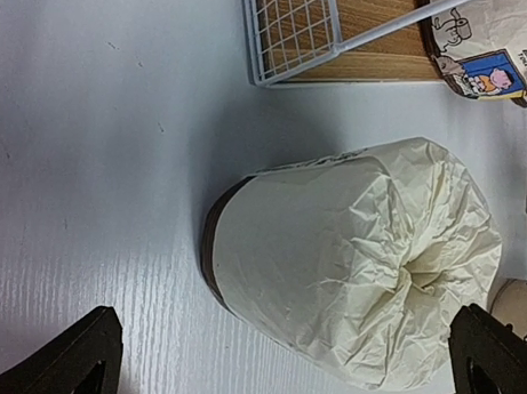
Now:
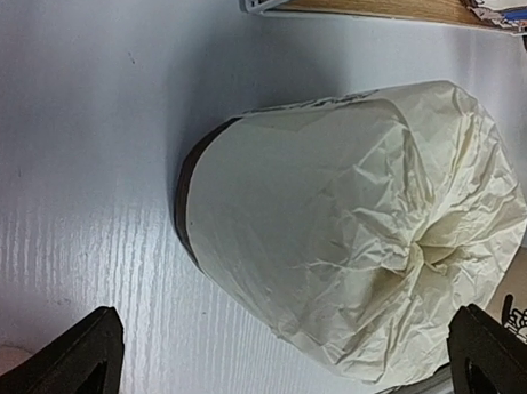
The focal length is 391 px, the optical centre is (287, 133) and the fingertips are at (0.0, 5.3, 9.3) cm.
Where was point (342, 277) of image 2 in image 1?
[345, 291]
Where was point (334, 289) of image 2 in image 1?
[340, 300]
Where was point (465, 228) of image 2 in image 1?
[447, 255]
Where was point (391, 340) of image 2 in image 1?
[389, 348]
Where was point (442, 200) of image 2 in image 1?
[423, 232]
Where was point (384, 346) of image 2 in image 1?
[384, 352]
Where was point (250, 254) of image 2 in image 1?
[271, 281]
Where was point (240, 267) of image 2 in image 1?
[263, 295]
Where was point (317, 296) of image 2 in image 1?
[327, 307]
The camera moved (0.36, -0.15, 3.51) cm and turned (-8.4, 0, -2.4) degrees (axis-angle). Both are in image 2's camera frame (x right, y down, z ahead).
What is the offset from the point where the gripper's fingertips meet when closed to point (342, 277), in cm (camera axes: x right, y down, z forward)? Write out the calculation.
Match in image 1: (345, 291)
Lens distortion: too large to triangulate
Estimated depth ~ 9.6 cm
Right of the camera ~ 1.4 cm
Down from the camera ~ 3.7 cm
Offset = (right, down, depth) - fingertips = (1.4, 3.7, 9.6) - (0.0, 5.3, 9.3) = (1.4, -1.6, 0.3) cm
Would closing now pinch that exact spot? maybe
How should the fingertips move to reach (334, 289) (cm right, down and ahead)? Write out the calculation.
Match in image 1: (340, 300)
Lens distortion: too large to triangulate
Estimated depth ~ 9.6 cm
Right of the camera ~ 1.2 cm
Down from the camera ~ 4.1 cm
Offset = (right, down, depth) - fingertips = (1.2, 4.1, 9.6) - (0.0, 5.3, 9.3) = (1.2, -1.2, 0.3) cm
Would closing now pinch that exact spot? maybe
